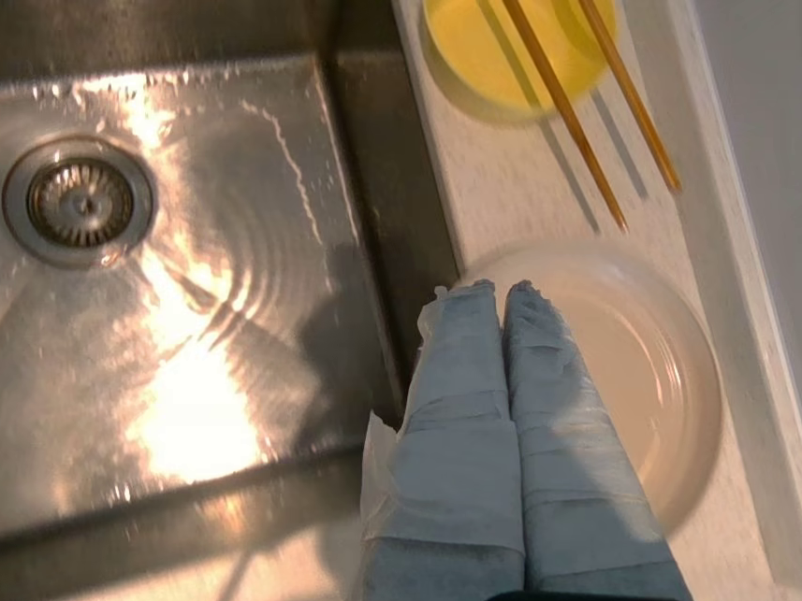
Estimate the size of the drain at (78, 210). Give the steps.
Physical span: about 12.0 cm
Edge pixels: (78, 137), (78, 267)
Span in the image = 267 - 137 = 130 px
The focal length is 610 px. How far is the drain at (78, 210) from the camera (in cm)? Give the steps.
Depth = focal length * physical span / span in the image = 610 * 12.0 / 130 = 56.3 cm
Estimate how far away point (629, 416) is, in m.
0.39
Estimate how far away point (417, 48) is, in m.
0.39
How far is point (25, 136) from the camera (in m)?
0.54
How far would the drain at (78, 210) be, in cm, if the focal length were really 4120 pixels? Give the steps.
Depth = focal length * physical span / span in the image = 4120 * 12.0 / 130 = 380.3 cm
